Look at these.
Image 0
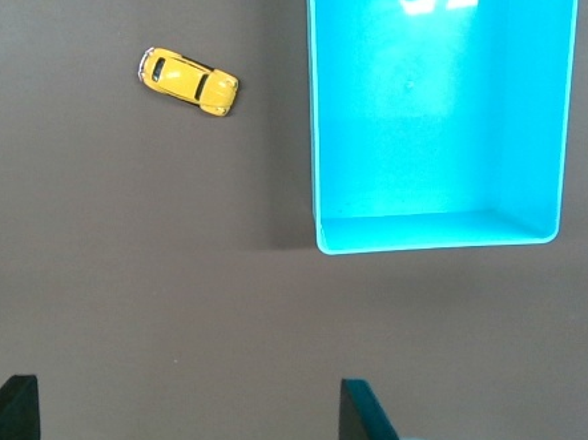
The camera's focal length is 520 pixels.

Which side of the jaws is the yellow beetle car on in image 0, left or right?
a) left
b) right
a
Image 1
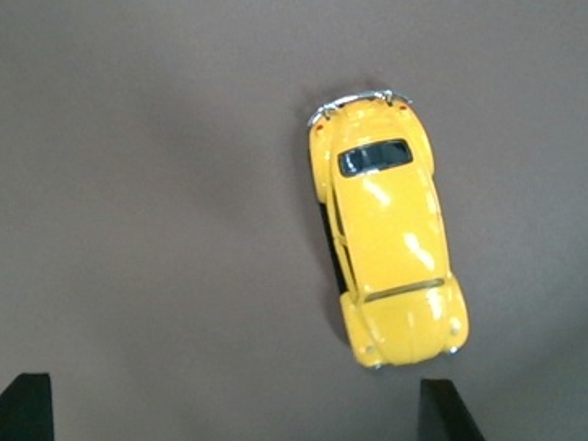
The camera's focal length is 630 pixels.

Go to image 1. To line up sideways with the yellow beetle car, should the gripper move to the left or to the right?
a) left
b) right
b
